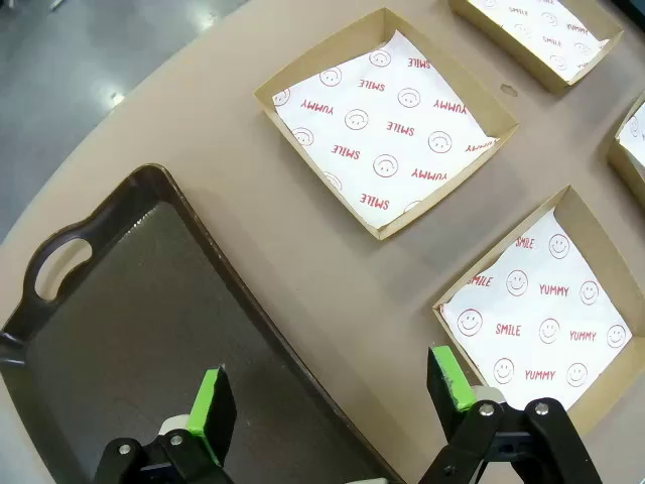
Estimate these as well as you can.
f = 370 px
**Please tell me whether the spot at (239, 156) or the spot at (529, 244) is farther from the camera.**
The spot at (239, 156), I'd say.

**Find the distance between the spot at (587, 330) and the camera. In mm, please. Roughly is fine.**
I'd estimate 215 mm.

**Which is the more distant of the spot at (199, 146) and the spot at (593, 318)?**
The spot at (199, 146), by depth.

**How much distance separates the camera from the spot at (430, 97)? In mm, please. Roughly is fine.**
The spot at (430, 97) sits about 259 mm away.

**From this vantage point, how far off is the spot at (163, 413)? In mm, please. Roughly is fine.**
Maybe 245 mm.

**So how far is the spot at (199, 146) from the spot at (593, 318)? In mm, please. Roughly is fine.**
Close to 338 mm.

